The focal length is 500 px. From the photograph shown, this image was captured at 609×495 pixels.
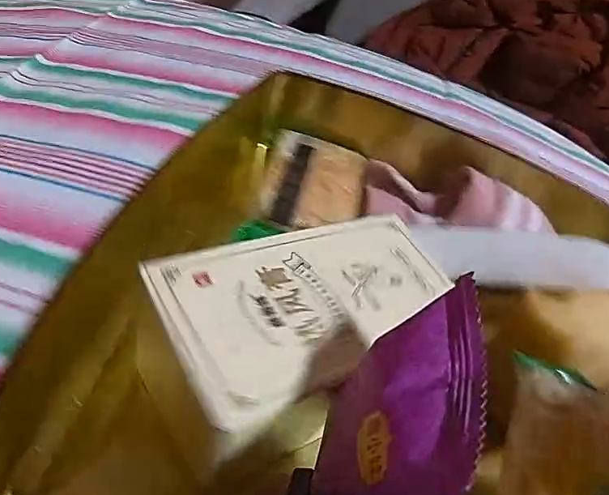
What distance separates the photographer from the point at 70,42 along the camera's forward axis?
36.2 cm

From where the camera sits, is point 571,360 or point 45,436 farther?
point 571,360

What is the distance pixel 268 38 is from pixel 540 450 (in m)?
0.413

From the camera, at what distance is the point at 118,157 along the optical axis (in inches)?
10.17

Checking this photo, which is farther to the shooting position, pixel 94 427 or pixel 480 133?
pixel 480 133

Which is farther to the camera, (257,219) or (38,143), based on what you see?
(38,143)

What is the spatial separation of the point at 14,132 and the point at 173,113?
0.331 ft

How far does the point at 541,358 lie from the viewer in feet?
0.522

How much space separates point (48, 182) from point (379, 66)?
0.316 metres

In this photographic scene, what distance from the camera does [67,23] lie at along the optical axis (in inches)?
15.47

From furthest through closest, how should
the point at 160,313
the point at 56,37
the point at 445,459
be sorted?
1. the point at 56,37
2. the point at 160,313
3. the point at 445,459

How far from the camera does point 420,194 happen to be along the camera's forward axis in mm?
256

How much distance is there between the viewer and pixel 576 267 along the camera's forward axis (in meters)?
0.179

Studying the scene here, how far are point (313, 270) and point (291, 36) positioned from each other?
372mm

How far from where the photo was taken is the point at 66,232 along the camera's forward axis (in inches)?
8.29

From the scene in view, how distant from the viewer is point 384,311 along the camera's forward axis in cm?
13.7

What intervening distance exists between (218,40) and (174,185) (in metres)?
0.276

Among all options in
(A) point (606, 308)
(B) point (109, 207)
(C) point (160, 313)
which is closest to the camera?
(C) point (160, 313)

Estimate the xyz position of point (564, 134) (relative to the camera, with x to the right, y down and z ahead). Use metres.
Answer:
(0.420, -0.208, 0.736)

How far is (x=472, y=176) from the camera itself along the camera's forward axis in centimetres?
24.1

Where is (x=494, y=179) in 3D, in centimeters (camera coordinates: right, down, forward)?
(10.7, -4.2, 27.1)

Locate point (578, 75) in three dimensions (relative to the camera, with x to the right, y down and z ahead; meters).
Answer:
(0.463, -0.329, 0.751)

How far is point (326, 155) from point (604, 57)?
746 mm
